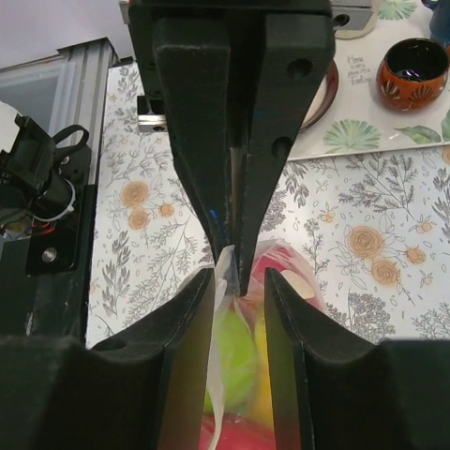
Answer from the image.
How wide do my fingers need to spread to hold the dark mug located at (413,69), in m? The dark mug located at (413,69) measures 0.081m across.
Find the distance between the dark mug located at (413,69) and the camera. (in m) The dark mug located at (413,69) appears at a camera distance of 0.462m.
